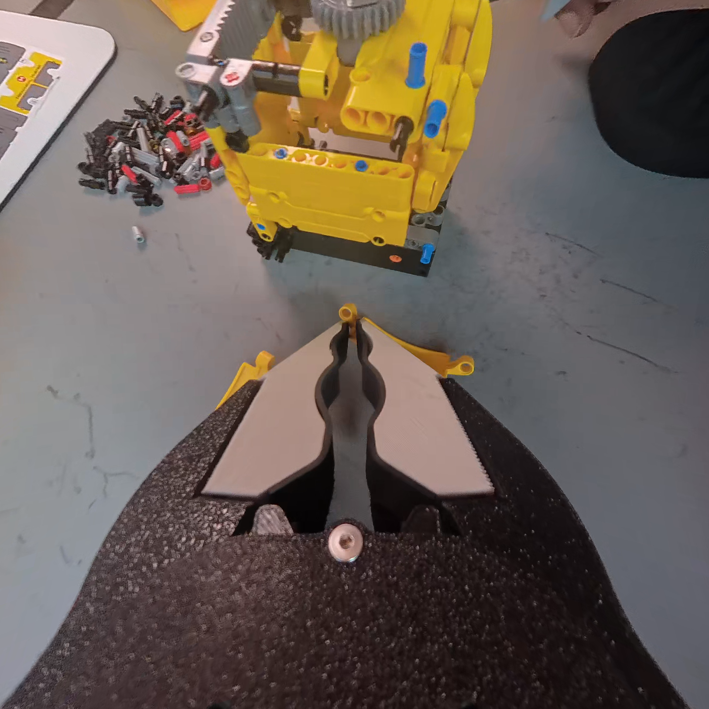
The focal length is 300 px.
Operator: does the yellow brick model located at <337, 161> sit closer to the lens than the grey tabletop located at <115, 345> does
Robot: Yes.
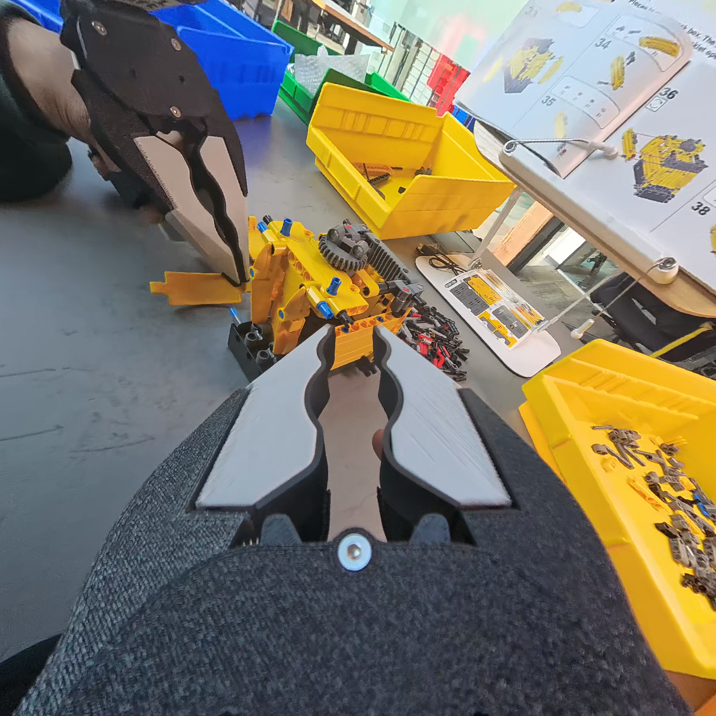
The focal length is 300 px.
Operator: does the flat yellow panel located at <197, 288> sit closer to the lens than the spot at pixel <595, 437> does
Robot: Yes.
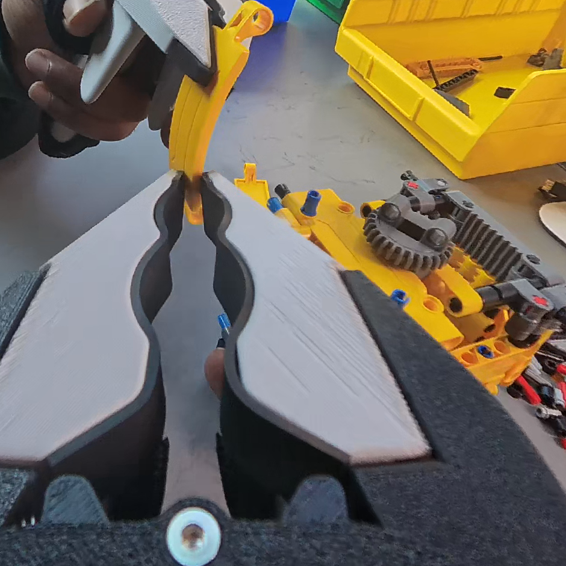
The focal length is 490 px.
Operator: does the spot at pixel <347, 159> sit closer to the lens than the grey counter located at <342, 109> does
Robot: Yes.
